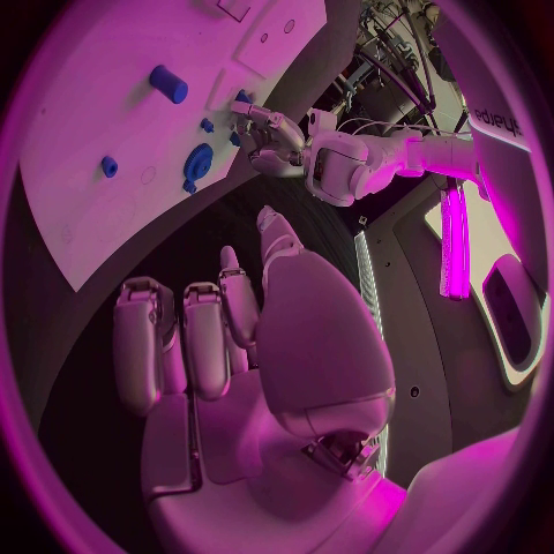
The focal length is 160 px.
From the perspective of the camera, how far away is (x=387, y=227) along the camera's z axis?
6.673ft

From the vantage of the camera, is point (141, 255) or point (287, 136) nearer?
point (287, 136)

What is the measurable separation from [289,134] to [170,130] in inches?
6.36

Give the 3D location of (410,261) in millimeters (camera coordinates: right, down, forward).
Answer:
(1640, -151, 1422)

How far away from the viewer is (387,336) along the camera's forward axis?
4.124 feet

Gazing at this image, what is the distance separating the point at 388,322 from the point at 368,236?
144.4 cm

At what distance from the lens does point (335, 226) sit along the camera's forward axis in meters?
2.198

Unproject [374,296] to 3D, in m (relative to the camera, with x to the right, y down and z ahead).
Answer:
(1.236, 0.182, 1.648)

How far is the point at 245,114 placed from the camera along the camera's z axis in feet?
0.610

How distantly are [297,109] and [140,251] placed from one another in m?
0.581

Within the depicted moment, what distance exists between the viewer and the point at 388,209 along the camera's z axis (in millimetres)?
2225

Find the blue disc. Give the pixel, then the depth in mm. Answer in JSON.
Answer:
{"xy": [197, 162], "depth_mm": 214}

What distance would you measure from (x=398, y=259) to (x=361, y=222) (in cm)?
108.4

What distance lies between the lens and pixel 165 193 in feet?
0.690

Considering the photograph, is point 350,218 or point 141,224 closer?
point 141,224

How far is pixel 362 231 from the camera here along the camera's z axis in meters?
2.534

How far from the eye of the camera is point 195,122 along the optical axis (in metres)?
0.160

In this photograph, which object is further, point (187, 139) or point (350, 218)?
point (350, 218)
